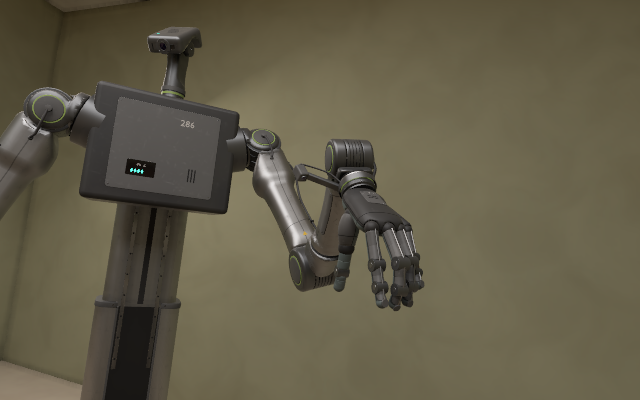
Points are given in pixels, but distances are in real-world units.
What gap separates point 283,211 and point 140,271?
504 mm

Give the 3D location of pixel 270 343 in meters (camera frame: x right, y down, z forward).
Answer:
(-0.292, 0.846, 2.370)

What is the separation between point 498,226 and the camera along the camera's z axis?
2.035 meters

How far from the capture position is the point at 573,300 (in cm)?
188.4

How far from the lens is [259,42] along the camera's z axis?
2674 mm

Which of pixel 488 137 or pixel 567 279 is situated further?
pixel 488 137

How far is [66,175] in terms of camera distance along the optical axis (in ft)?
10.250

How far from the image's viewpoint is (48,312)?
9.848ft

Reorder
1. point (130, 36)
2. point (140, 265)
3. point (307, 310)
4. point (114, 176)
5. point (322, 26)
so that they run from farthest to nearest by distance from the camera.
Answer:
point (130, 36)
point (322, 26)
point (307, 310)
point (140, 265)
point (114, 176)

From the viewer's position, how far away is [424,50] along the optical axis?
2.284 metres

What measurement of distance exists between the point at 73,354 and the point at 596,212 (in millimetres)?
3379

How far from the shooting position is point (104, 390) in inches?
44.60

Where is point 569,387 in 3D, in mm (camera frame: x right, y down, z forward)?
(1146, 861, 1846)

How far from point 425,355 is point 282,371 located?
823mm

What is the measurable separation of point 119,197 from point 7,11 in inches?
119.37

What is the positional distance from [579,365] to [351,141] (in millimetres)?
1821

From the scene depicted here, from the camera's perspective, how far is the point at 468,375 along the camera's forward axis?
1.993 metres

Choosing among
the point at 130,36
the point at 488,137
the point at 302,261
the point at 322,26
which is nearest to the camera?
the point at 302,261

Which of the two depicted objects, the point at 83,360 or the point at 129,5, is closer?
the point at 83,360

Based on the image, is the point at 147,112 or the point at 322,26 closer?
the point at 147,112

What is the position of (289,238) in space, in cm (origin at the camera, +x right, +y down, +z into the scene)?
(-7.4, 9.4, 97.7)

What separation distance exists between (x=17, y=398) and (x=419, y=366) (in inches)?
97.24

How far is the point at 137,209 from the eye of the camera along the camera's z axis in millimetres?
1188
